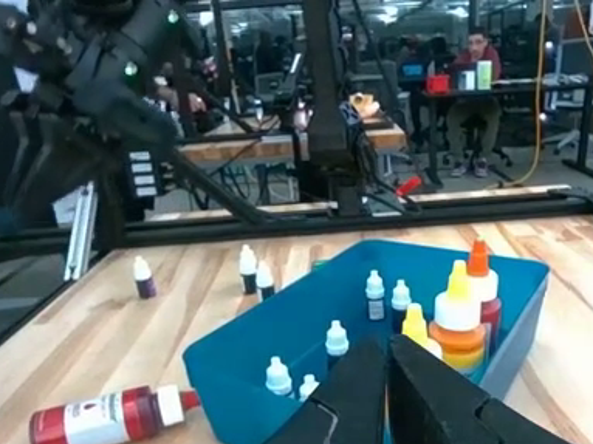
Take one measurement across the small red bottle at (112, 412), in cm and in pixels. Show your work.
True span ≈ 3.3 cm
Endpoints: (108, 395), (119, 443)
Span in the image = √((119 − 108)² + (443 − 395)²) = 49 px
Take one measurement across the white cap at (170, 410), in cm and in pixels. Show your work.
True span ≈ 2.8 cm
Endpoints: (165, 385), (174, 424)
Span in the image = √((174 − 165)² + (424 − 385)²) = 40 px
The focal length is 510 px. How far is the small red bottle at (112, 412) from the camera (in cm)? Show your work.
Distance from the camera = focal length × true span ÷ span in the image = 510 × 3.3 ÷ 49 = 34.3 cm
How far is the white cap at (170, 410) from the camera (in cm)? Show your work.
Distance from the camera = focal length × true span ÷ span in the image = 510 × 2.8 ÷ 40 = 35.7 cm
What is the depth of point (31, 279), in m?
2.755
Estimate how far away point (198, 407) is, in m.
0.384
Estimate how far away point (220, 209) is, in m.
0.826
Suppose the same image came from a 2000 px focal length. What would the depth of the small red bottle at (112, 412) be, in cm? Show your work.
Distance from the camera = focal length × true span ÷ span in the image = 2000 × 3.3 ÷ 49 = 134.7 cm
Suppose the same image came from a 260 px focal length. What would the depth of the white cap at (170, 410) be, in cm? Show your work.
Distance from the camera = focal length × true span ÷ span in the image = 260 × 2.8 ÷ 40 = 18.2 cm
